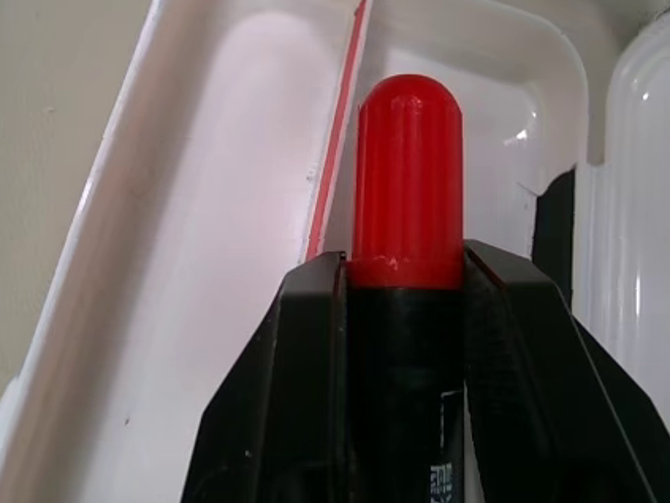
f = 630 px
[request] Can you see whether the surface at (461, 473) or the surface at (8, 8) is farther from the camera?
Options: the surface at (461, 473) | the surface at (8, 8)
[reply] the surface at (8, 8)
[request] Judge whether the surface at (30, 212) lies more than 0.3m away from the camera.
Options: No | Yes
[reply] No
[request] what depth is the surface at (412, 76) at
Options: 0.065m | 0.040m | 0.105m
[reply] 0.105m
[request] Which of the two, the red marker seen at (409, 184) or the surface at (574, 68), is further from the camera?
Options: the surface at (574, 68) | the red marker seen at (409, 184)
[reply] the surface at (574, 68)
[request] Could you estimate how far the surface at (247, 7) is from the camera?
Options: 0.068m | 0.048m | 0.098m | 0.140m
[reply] 0.140m
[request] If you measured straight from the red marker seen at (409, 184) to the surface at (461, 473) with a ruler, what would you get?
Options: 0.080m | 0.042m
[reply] 0.042m
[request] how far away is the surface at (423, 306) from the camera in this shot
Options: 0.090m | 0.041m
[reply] 0.090m
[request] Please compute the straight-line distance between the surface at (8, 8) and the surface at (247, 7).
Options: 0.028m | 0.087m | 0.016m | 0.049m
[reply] 0.049m
